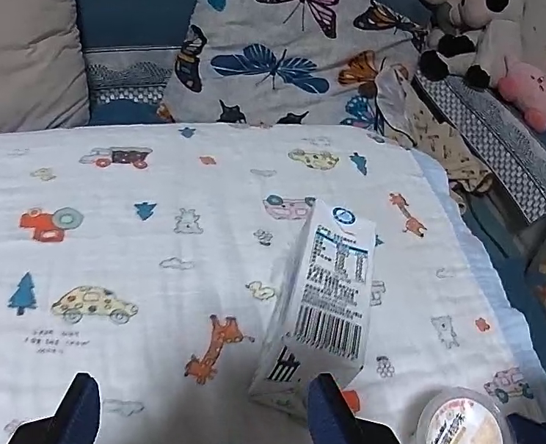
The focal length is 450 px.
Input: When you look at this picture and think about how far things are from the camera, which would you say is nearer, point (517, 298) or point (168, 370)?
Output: point (168, 370)
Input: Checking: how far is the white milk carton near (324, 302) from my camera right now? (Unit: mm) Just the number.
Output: 212
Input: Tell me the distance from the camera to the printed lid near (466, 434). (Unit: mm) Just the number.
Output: 220
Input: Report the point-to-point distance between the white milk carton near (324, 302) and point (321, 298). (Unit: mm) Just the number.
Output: 3
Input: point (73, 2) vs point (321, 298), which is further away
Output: point (73, 2)
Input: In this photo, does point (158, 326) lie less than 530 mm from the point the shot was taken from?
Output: Yes.
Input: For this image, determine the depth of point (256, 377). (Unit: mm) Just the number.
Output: 223
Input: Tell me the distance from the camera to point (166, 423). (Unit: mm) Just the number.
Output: 213
